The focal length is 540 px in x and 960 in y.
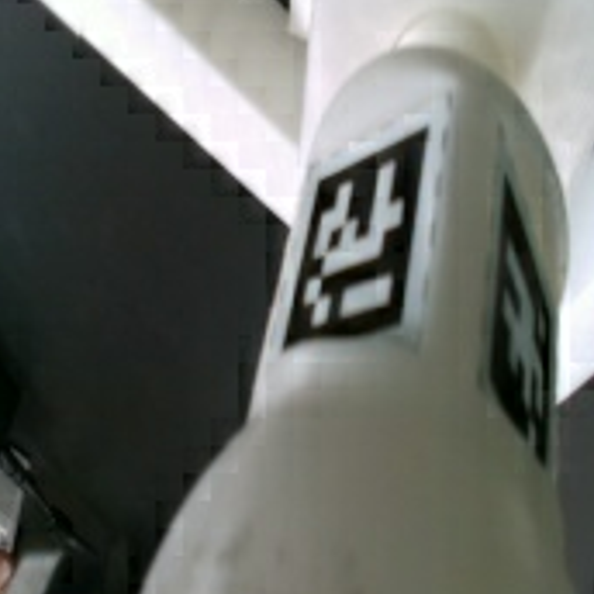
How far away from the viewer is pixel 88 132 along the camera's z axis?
23.7 centimetres

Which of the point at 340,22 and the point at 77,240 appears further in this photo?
the point at 77,240

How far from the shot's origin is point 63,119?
0.237 meters

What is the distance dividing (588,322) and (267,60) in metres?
0.111

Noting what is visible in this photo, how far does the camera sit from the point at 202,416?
323 mm

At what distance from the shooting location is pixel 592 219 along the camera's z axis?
0.165 metres

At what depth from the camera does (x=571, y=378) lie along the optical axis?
0.179m

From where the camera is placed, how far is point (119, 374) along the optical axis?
12.78 inches

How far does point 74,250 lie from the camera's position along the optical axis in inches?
10.99

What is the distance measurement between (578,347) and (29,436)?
14.30 inches

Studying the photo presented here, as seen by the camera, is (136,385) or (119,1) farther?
(136,385)

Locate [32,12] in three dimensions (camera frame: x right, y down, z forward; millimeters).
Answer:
(-100, -61, 215)

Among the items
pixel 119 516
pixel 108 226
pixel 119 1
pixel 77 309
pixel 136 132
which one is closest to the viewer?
pixel 119 1

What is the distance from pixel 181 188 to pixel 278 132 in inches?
3.26

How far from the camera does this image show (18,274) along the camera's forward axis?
303mm

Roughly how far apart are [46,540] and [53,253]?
0.254m

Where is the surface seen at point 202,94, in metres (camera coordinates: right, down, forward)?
(-0.029, -0.035, 0.168)

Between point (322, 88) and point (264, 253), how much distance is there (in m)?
0.104

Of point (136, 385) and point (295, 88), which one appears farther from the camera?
point (136, 385)

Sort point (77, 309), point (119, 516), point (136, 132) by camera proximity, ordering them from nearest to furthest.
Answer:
point (136, 132)
point (77, 309)
point (119, 516)

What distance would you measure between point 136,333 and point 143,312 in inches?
0.55

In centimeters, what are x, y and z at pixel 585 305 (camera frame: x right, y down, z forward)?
(8.9, 0.1, 16.4)

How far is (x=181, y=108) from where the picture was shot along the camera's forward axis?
0.568 ft
